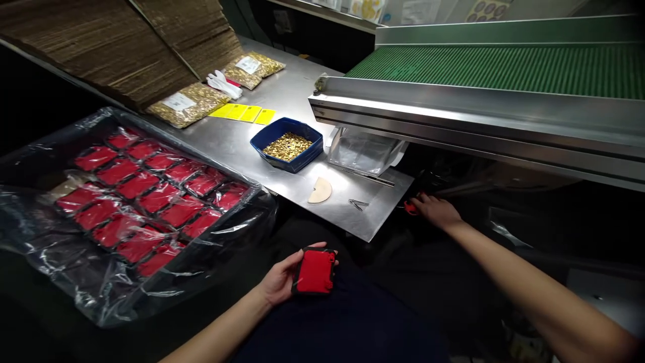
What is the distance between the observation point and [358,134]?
521 millimetres

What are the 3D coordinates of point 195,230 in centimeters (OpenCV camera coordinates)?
(-31.7, 15.5, 38.0)

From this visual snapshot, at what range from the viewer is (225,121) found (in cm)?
54.9

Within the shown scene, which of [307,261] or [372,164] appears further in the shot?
[372,164]

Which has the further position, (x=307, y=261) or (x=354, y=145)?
(x=354, y=145)

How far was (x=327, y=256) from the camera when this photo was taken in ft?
1.103

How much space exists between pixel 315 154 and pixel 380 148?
208 mm

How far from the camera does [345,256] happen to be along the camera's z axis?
17.07 inches

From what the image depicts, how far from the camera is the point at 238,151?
50.7cm

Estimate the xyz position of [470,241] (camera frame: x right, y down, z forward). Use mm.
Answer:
(301, 169, 341)

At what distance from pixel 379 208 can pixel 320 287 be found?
26.4 centimetres

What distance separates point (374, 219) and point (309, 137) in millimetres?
373

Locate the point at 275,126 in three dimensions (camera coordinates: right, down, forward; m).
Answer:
(-0.156, -0.212, 0.464)

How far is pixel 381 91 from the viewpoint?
0.330 meters

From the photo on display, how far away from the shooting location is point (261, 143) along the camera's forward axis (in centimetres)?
46.9

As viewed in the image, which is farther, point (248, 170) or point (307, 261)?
point (248, 170)

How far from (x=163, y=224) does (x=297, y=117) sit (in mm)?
557

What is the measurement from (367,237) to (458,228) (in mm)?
219

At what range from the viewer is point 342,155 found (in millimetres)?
492

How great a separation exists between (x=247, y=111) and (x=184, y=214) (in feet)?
1.534

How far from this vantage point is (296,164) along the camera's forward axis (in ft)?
1.429
